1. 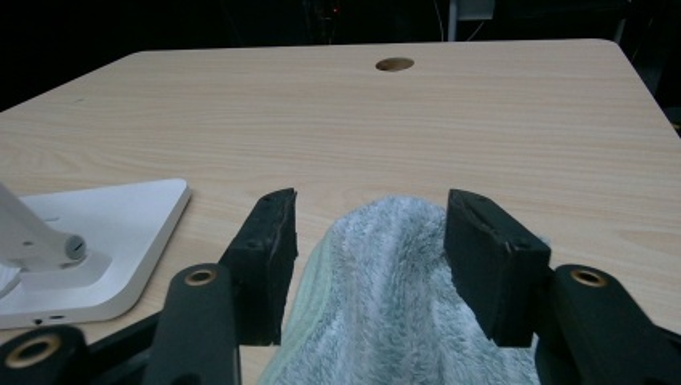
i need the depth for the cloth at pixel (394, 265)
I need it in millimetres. 141 millimeters.
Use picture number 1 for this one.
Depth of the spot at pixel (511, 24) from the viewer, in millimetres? 1292 millimeters.
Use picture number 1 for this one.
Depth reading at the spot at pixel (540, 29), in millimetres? 1313 millimeters.
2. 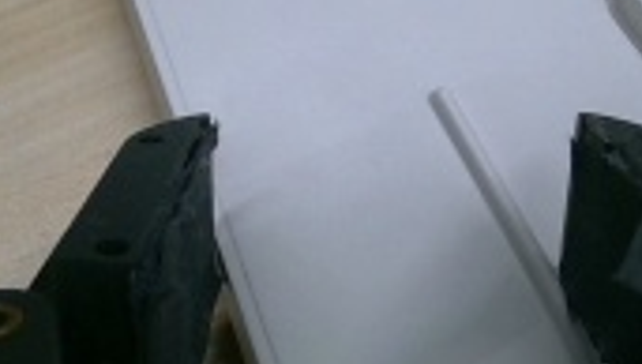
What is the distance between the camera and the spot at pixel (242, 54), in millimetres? 114 millimeters.
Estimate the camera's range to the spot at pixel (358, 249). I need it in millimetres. 96 millimeters.
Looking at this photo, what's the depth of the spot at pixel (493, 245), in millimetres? 99 millimeters.
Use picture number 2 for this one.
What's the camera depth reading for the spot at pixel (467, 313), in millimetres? 94 millimeters.
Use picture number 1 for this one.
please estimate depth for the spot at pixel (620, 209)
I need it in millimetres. 212 millimeters.
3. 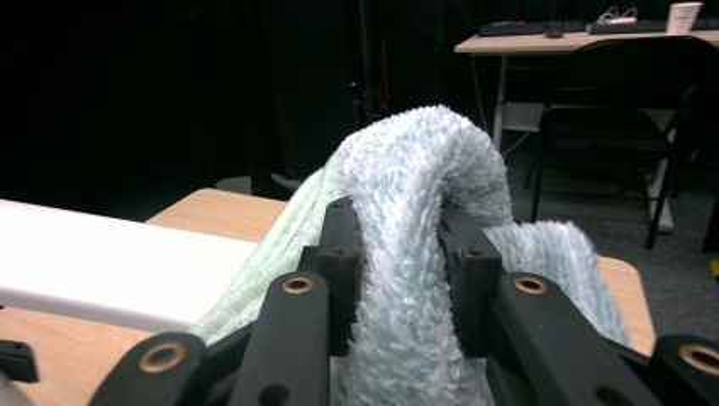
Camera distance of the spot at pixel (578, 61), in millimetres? 1177 millimeters.
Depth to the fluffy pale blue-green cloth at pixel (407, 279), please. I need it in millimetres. 80 millimeters.
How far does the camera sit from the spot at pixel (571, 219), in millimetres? 1584 millimeters.
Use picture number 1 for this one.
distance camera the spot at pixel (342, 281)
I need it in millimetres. 171 millimeters.
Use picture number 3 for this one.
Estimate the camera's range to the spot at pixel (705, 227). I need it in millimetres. 1450 millimeters.
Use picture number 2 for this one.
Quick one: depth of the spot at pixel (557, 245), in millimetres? 100 millimeters.
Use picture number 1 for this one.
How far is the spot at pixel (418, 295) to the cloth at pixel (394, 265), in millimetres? 19 millimeters.
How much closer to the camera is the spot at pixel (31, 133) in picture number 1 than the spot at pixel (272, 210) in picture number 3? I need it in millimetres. 264 millimeters.
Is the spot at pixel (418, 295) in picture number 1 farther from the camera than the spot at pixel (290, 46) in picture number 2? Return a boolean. True
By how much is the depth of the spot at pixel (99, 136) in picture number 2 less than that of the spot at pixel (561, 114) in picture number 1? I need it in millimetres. 176 millimeters.
